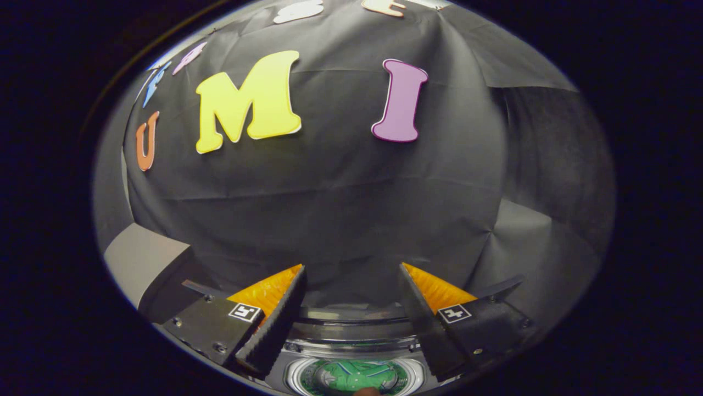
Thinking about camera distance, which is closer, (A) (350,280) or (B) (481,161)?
(B) (481,161)

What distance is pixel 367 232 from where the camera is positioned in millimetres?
598

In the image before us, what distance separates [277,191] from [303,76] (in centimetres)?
37.3

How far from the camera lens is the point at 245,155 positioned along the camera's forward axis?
40.7 cm

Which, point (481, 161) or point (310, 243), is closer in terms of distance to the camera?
point (481, 161)

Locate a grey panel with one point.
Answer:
(143, 258)

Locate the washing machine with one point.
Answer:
[351,344]

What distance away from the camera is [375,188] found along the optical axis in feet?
1.696

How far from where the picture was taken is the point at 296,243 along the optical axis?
1.917 ft

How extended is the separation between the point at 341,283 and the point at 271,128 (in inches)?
29.73

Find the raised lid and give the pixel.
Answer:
[351,316]

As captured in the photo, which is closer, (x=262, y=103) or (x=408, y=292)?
(x=408, y=292)

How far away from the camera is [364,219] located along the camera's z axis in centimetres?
56.7

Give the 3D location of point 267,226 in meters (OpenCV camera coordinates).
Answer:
(-0.297, 0.102, 0.535)

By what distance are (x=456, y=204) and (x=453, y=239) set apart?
0.151 m

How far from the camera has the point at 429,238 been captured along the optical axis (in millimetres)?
582

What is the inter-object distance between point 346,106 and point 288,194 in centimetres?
32.1

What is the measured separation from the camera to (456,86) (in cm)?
36.5

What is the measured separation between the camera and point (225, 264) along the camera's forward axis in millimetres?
606

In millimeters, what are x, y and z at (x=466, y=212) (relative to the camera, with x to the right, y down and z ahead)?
(356, 46, 495)
